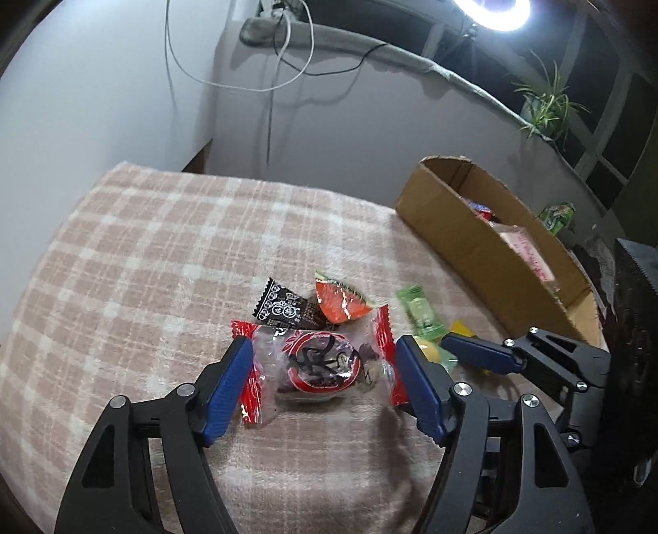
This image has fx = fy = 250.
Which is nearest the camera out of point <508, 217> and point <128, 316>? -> point <128, 316>
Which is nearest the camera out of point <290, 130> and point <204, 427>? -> point <204, 427>
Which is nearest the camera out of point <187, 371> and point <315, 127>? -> point <187, 371>
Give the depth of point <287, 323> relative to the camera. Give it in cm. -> 13.5
